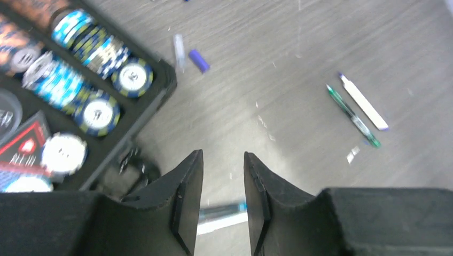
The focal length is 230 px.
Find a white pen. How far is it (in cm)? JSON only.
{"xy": [351, 89], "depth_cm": 33.5}
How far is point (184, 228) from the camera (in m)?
0.087
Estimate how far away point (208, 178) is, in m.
0.303
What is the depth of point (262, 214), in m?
0.079
